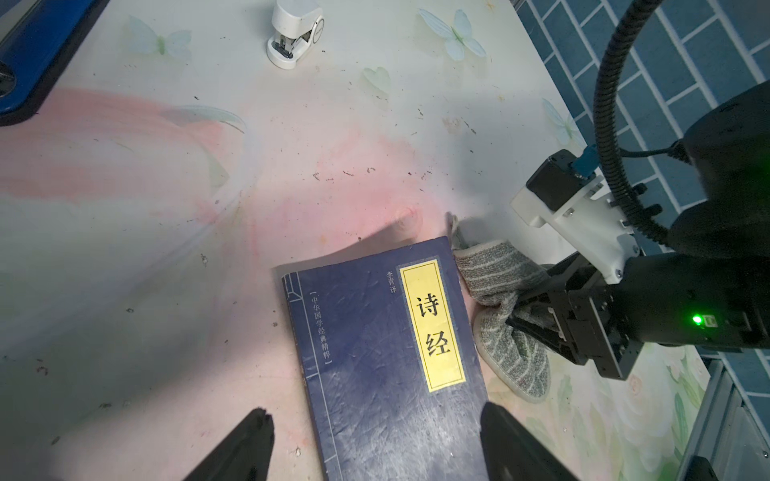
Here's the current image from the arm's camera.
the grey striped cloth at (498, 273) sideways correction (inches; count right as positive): 4.4
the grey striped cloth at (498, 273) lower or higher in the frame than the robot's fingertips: higher
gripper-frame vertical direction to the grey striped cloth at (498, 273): down
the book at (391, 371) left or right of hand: right
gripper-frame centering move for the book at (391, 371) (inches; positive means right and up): 0.4, -2.7
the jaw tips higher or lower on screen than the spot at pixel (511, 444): higher
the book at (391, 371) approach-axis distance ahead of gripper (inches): 3.0
